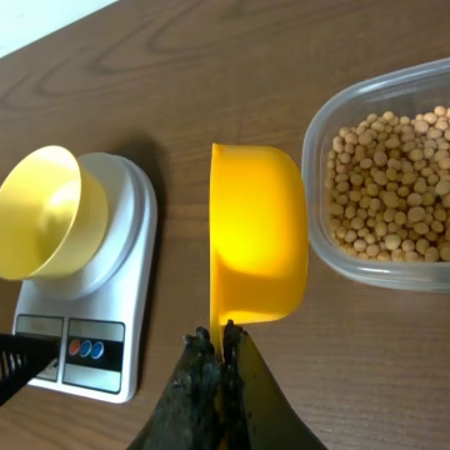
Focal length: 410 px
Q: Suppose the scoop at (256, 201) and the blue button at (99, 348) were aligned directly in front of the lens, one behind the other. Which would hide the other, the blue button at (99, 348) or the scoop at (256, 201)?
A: The scoop.
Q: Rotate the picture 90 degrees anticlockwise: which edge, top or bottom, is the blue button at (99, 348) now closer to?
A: Bottom.
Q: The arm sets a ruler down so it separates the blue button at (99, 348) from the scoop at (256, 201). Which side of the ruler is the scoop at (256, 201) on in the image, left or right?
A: Right.
